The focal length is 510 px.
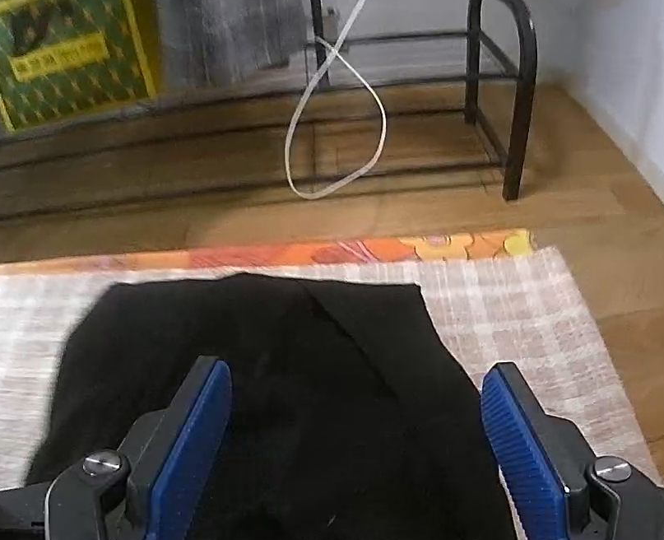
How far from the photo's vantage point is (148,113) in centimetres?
122.2

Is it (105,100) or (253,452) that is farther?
(105,100)

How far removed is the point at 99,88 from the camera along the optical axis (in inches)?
31.67

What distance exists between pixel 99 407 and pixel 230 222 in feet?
2.353

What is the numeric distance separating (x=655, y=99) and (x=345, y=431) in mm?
1117

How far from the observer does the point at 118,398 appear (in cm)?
27.7

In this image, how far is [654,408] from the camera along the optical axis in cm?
63.2

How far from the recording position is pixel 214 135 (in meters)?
1.154

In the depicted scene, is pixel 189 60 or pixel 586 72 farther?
pixel 586 72

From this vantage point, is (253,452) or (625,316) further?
(625,316)

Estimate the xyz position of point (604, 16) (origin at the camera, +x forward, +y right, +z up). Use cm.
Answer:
(108.6, 72.4, 66.4)

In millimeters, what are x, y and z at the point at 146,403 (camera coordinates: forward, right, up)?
(274, -107, -78)

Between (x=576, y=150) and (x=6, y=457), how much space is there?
3.957 ft

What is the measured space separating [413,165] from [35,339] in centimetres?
85.2

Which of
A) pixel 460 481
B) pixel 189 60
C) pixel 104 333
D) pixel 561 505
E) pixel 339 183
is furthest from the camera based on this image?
pixel 339 183

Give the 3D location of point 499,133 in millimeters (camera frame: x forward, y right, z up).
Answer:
(1090, 382, 308)

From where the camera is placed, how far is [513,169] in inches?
37.01

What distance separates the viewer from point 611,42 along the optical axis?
107.9 cm

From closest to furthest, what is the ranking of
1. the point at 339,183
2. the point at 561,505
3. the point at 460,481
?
the point at 561,505 < the point at 460,481 < the point at 339,183

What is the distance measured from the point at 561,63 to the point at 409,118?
0.595 m

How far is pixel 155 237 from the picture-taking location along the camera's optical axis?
0.953 m

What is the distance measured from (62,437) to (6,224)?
0.970 metres

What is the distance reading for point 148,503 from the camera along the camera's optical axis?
0.235ft
